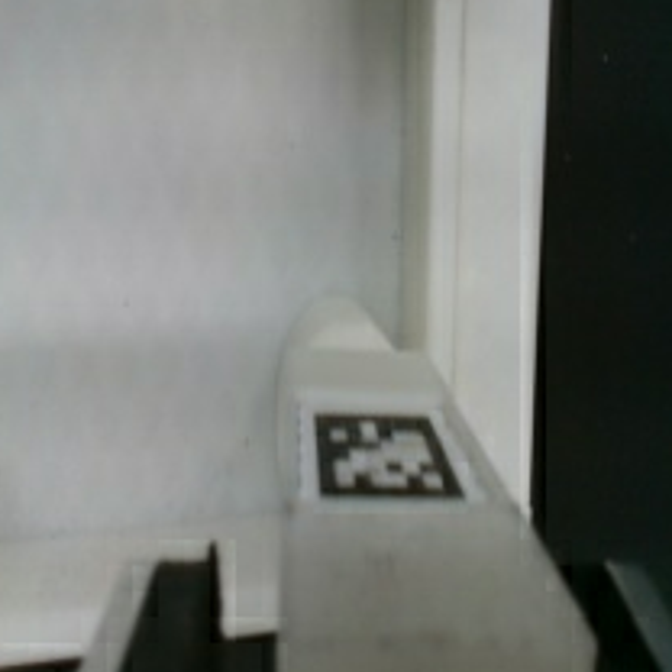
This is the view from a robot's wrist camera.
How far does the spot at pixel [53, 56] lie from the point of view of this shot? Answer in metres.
~0.126m.

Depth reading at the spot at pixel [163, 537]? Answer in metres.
~0.140m.

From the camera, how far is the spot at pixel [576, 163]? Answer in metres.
~0.151m.

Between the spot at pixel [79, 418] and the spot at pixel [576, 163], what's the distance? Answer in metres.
~0.146m.

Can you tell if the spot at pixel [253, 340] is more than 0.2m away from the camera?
No.

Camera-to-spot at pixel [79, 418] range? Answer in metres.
~0.137m.

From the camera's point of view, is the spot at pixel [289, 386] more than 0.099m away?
Yes.

